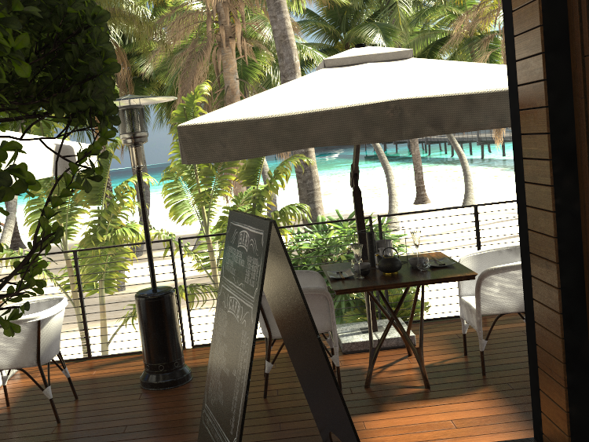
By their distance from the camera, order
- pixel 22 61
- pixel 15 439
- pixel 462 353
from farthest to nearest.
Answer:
pixel 462 353 → pixel 15 439 → pixel 22 61

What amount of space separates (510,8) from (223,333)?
83.7 inches

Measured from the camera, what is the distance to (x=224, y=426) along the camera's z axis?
3.29m

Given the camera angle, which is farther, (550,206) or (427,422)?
(427,422)

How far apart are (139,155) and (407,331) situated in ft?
7.74

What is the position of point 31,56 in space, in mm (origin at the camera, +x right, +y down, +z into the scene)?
(-432, -270, 1122)

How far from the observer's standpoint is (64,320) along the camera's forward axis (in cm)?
1682

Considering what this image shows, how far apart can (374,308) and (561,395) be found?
252 cm

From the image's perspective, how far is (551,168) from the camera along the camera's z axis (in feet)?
10.4

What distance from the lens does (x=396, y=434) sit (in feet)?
13.2

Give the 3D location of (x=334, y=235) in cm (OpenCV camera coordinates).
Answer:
(69, 25, 1191)

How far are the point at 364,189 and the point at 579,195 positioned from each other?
4734cm

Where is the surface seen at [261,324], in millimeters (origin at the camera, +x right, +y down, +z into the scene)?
(-231, 715, 4797)

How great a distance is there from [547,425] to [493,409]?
70 cm

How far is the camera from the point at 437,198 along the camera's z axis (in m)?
39.2

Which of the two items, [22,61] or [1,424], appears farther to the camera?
[1,424]

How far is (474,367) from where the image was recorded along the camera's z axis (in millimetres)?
4968

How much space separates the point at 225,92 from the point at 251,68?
21.7 ft

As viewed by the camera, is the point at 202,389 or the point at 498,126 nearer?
the point at 498,126

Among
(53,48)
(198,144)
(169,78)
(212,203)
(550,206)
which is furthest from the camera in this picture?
(169,78)

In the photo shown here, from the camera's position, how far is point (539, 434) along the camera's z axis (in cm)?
368

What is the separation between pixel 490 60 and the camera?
30855mm

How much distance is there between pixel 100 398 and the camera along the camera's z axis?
5081 mm
